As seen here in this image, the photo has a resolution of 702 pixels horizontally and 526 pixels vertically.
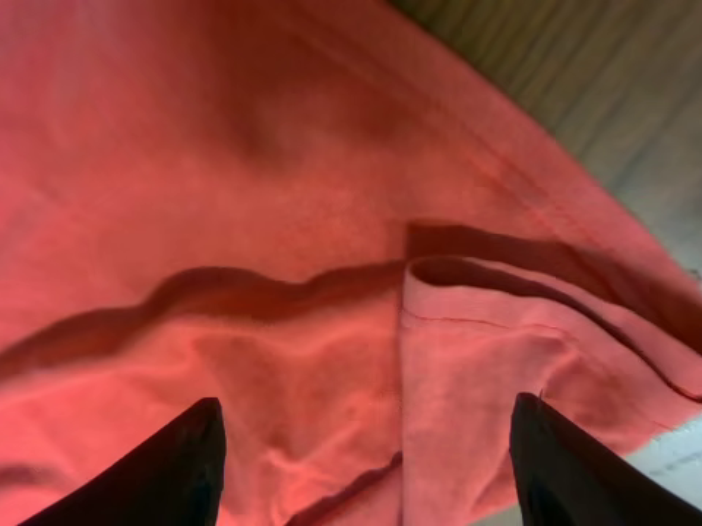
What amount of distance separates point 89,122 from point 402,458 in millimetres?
157

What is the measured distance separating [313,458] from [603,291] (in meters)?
0.12

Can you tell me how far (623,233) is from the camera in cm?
13.2

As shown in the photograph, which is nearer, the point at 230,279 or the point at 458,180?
the point at 458,180

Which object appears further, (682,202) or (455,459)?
(455,459)

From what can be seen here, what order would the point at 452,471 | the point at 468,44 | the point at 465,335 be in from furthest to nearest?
the point at 452,471 → the point at 465,335 → the point at 468,44

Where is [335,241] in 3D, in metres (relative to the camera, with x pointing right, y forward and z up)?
(-0.005, 0.151, 0.007)

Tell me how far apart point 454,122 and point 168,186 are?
9.3 centimetres

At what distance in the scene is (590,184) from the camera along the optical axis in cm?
12.9

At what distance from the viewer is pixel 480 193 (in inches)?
5.40

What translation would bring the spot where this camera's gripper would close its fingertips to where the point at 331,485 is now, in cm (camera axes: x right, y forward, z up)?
(-1.0, 9.5, -5.5)

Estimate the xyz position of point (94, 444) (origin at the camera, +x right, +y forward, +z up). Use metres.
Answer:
(-0.113, 0.211, -0.080)

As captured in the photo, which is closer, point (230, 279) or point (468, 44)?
point (468, 44)

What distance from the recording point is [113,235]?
16.8cm

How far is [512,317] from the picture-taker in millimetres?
141

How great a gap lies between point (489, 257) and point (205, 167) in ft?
0.30

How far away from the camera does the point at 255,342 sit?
0.17 meters

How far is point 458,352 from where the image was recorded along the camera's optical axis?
5.89 inches

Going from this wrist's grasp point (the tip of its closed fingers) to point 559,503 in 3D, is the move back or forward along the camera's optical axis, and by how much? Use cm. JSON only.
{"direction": "back", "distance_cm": 2.5}

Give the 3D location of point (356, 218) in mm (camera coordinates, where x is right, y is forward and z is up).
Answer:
(2, 147, 14)

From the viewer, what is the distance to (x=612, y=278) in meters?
0.14

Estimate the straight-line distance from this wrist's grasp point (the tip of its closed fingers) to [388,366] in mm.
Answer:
68

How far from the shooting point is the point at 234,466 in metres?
0.19

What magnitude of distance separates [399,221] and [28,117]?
127 millimetres

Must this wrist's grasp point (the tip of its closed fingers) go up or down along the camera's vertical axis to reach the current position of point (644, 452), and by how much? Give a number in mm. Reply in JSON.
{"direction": "down", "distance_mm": 30}

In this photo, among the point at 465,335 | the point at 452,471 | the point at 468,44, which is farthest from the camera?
the point at 452,471
